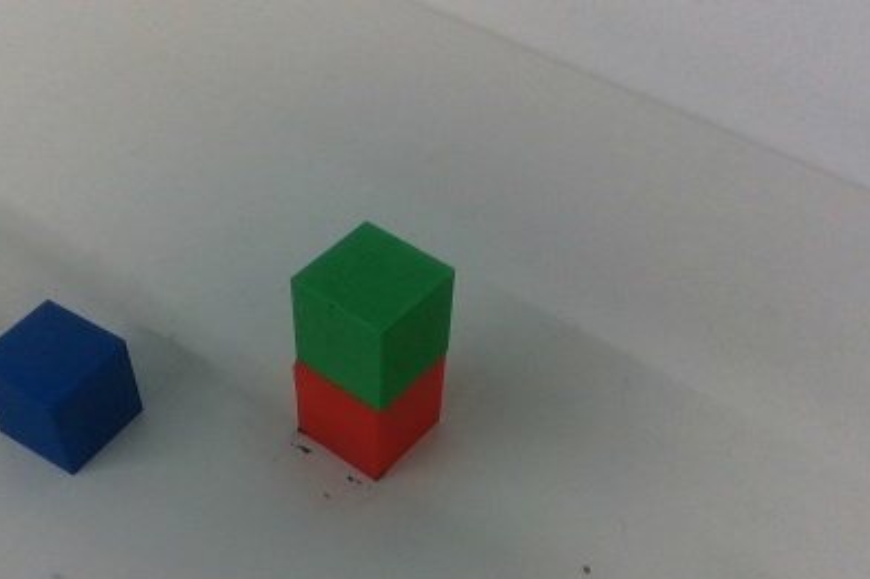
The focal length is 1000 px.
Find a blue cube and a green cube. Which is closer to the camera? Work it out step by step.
Blue cube: at (56, 376), depth ≈ 44.9 cm
Green cube: at (371, 296), depth ≈ 40.7 cm
Depths: 40.7 < 44.9
Closer to the camera: green cube
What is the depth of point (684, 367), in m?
0.527
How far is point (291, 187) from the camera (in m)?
0.620
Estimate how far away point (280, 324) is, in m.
0.539
